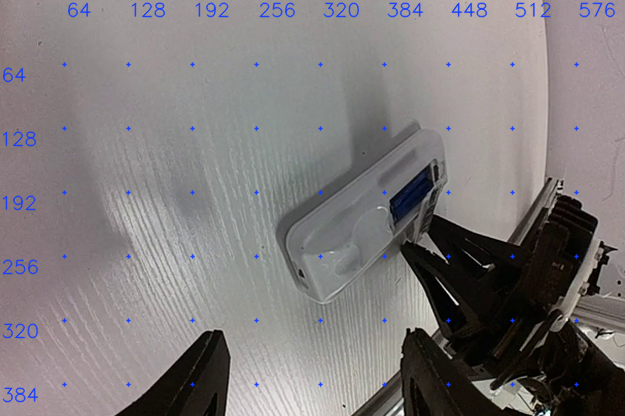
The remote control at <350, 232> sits 17.0 centimetres from the camera.
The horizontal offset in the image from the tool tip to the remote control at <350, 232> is 1.8 centimetres right.
